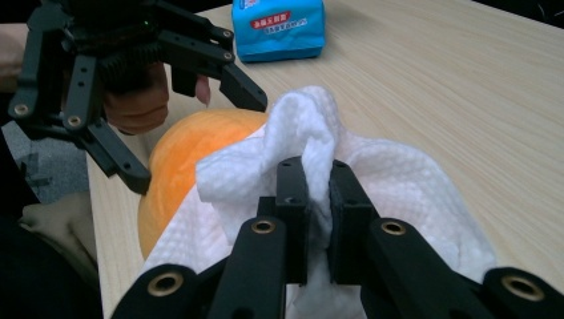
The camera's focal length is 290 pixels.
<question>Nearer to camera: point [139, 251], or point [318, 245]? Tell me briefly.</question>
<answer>Point [318, 245] is closer to the camera.</answer>
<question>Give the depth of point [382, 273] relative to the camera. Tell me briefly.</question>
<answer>About 0.060 m from the camera.</answer>
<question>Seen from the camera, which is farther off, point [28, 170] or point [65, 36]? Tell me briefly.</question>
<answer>Point [28, 170], I'd say.</answer>
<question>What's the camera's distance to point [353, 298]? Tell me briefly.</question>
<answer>Somewhere near 0.083 m.</answer>
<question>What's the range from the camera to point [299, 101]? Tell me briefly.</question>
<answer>Around 0.096 m.</answer>
